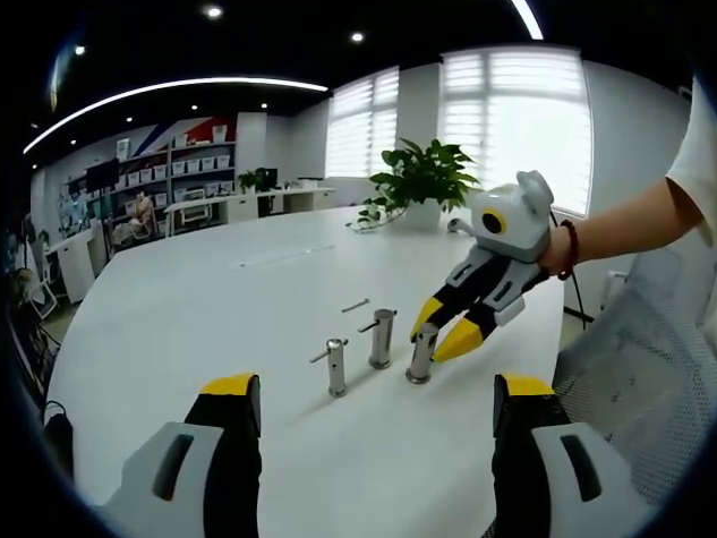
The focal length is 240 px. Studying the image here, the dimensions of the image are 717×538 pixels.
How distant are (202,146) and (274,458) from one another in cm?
550.7

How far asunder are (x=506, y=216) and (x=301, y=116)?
5.742 meters

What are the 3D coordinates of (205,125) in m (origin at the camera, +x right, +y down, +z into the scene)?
(-3.400, -3.140, 3.740)

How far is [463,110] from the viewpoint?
2049 mm

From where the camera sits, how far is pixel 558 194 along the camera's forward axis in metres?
1.547

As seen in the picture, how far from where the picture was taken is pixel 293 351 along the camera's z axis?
0.264m

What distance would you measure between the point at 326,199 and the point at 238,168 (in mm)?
2711

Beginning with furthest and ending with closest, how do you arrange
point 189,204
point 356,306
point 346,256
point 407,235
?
point 189,204 → point 407,235 → point 346,256 → point 356,306

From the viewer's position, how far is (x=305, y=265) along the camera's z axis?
0.516 metres

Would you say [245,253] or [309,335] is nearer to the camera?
[309,335]

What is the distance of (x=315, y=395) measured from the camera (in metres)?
0.204

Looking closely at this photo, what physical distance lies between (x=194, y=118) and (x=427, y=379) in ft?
19.675

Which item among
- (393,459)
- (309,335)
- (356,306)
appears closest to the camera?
(393,459)

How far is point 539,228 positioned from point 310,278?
39.0 cm

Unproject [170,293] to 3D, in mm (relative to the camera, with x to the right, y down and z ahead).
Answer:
(-375, 47, 366)

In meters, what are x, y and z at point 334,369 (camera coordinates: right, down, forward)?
(-0.021, 0.086, 0.192)

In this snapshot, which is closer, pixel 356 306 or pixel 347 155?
pixel 356 306

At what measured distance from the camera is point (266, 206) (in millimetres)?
3638

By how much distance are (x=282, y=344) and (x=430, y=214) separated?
0.767m

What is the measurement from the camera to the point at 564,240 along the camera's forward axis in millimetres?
184

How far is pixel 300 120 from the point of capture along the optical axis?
462.2 cm

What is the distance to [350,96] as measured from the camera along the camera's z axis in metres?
3.374
